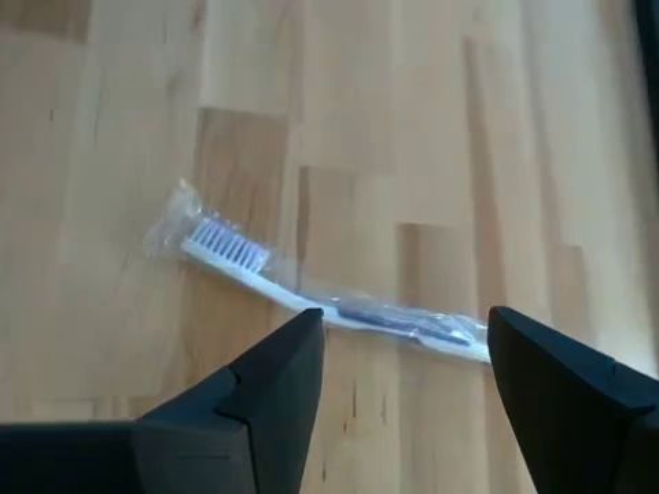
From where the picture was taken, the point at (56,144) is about 0.174 m away.
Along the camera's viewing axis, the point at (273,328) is 0.179 m out.
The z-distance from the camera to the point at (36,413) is 0.152 m.
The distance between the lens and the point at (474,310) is 0.206 m.
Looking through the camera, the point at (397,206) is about 0.209 m away.
